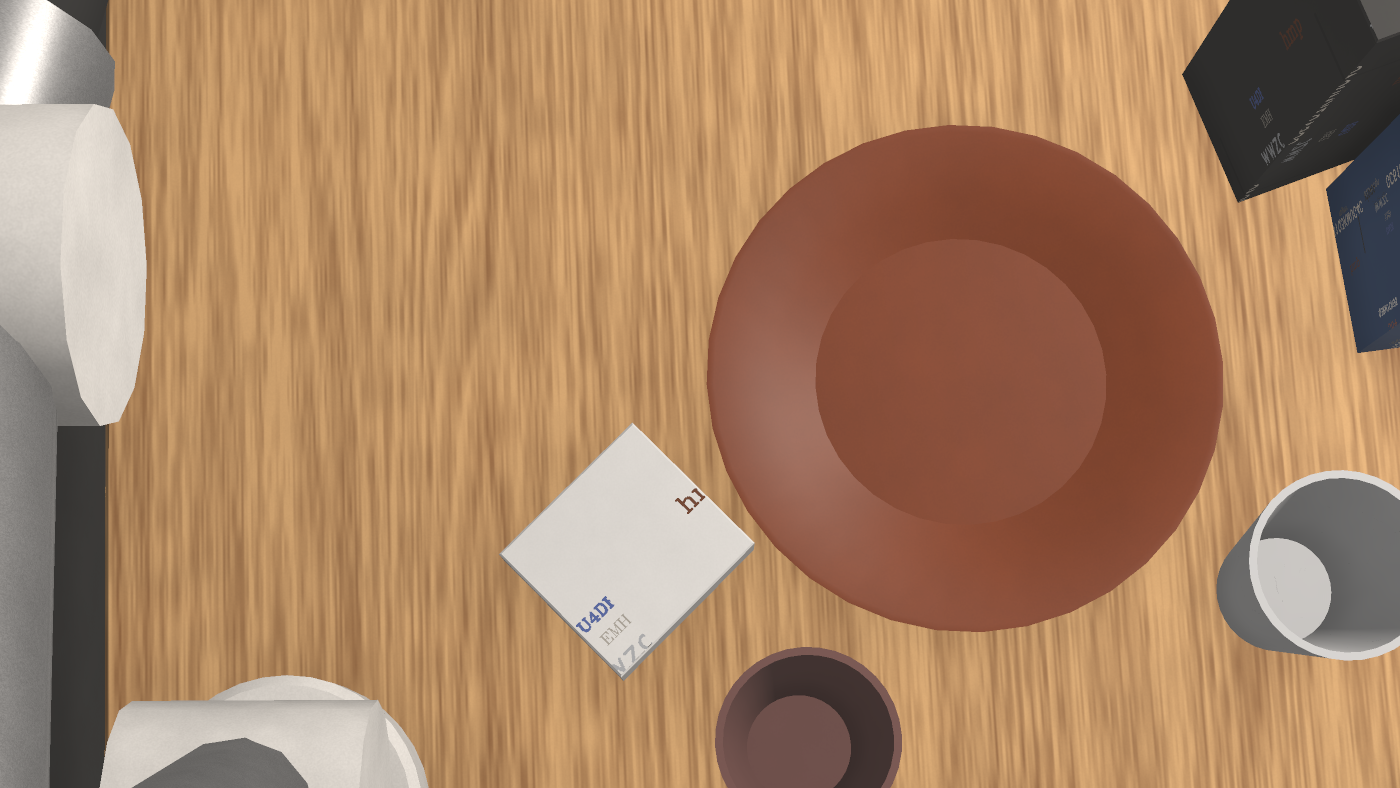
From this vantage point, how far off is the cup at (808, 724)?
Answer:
Approximately 0.937 meters
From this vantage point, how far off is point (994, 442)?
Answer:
Approximately 0.958 meters
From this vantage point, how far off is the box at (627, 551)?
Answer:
Approximately 0.927 meters
